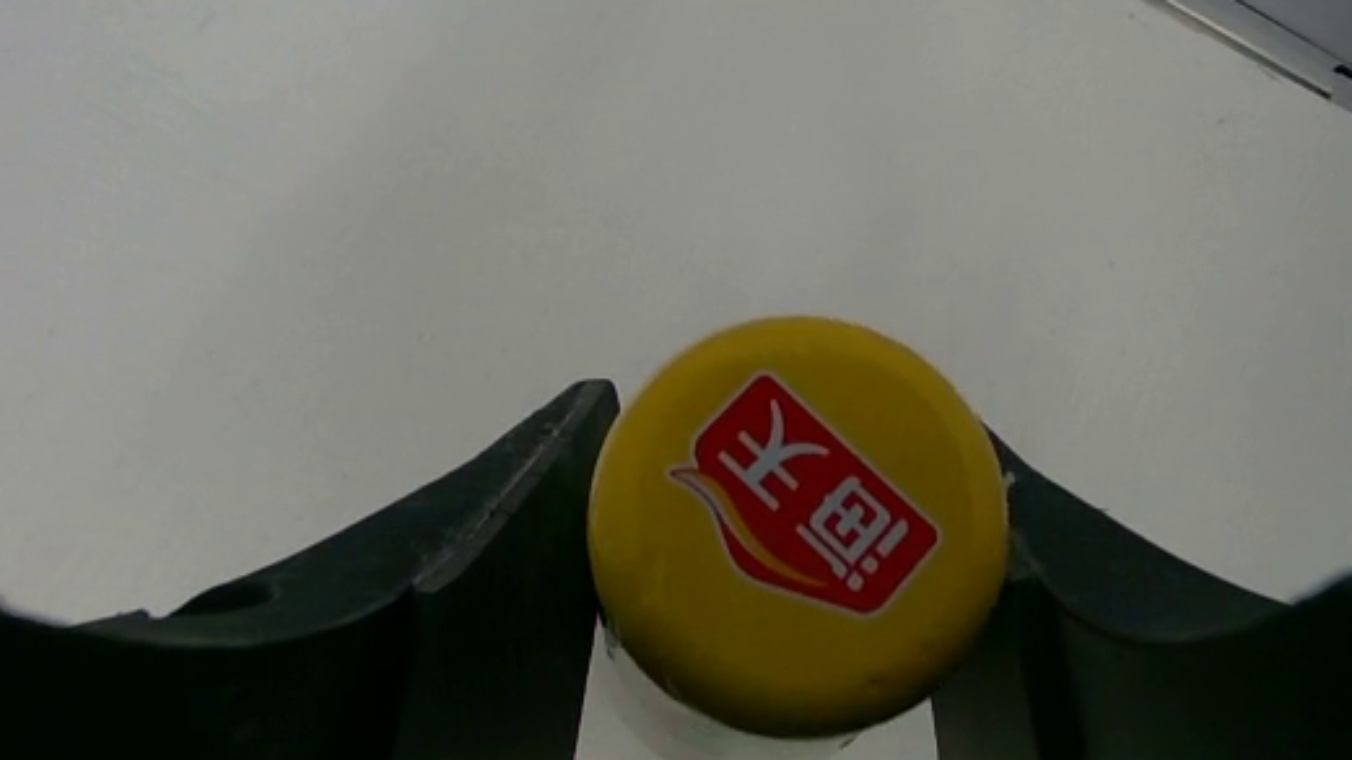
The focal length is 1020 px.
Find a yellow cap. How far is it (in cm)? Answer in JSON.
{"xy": [797, 509], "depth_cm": 8.2}
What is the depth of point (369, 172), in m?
0.269
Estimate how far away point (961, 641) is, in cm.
8.0
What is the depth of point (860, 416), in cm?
8.4
